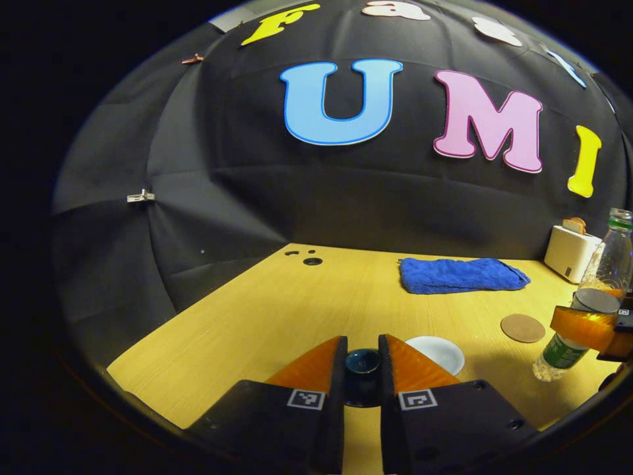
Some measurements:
**Question:** What's the camera depth reading for pixel column 197, row 309 (inches)?
**Answer:** Approximately 13.4 inches.

**Question:** What's the camera depth reading for pixel column 417, row 284 (inches)?
**Answer:** Approximately 15.2 inches.

**Question:** What's the camera depth reading for pixel column 246, row 235 (inches)?
**Answer:** Approximately 28.3 inches.

**Question:** What's the camera depth reading for pixel column 313, row 187 (inches)?
**Answer:** Approximately 23.0 inches.

**Question:** What's the camera depth reading for pixel column 254, row 242 (inches)?
**Answer:** Approximately 28.7 inches.

**Question:** What's the camera depth reading for pixel column 502, row 281 (inches)?
**Answer:** Approximately 13.0 inches.

**Question:** distance from camera to pixel column 384, row 151 (inches)?
**Answer:** I'd estimate 18.6 inches.

